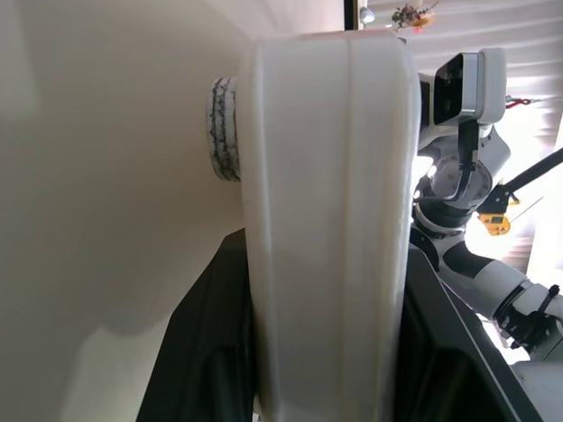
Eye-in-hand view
- point column 392, row 389 camera distance: 2.5 inches
- d(point column 321, row 322, point column 392, row 389): 0.7 inches
- point column 225, row 178-point column 479, row 128 closer to camera: point column 225, row 178
- point column 321, row 322 camera depth: 2.4 inches
- point column 242, row 309 depth value: 2.4 inches
- d(point column 225, row 178, point column 479, row 128): 8.5 inches
